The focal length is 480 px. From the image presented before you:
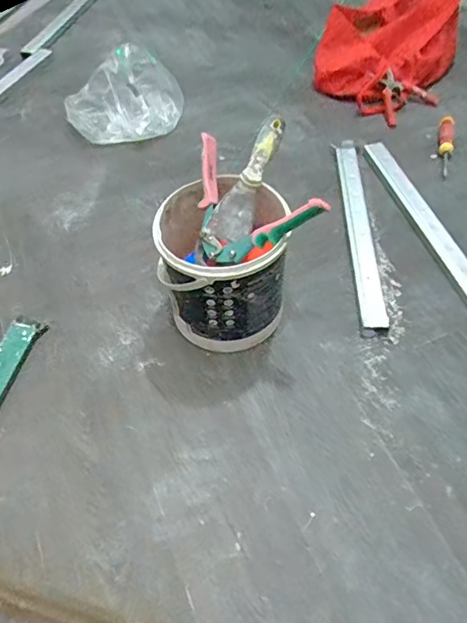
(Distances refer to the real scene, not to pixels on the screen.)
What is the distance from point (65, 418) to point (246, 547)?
0.30 metres

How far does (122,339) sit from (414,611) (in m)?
0.52

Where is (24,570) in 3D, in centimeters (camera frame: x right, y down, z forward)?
(-24.4, 30.2, 55.3)

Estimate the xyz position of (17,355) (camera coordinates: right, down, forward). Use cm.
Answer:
(-32.4, 6.6, 71.9)

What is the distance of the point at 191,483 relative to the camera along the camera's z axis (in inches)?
24.30

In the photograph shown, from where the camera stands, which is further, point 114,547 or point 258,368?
point 258,368

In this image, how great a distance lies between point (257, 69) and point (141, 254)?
2.198ft

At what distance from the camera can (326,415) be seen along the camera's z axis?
668 mm

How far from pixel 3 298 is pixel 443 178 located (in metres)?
0.85

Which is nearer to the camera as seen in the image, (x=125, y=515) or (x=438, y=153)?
(x=125, y=515)

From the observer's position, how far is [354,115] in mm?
1056

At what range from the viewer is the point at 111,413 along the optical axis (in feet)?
2.22

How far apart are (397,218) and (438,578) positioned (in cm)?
57.7

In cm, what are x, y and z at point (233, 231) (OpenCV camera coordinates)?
(0.0, -10.8, 66.1)

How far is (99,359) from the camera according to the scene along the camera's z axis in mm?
728

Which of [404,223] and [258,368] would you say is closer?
[258,368]

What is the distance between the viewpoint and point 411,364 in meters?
0.71

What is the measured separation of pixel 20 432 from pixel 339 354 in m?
0.47

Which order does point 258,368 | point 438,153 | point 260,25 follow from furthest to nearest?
point 260,25 > point 438,153 > point 258,368

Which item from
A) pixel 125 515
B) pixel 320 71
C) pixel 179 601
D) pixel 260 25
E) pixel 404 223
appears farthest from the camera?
pixel 260 25

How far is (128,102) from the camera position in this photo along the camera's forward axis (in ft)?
3.57

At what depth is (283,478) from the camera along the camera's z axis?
0.62 metres

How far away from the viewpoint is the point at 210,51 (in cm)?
128.6
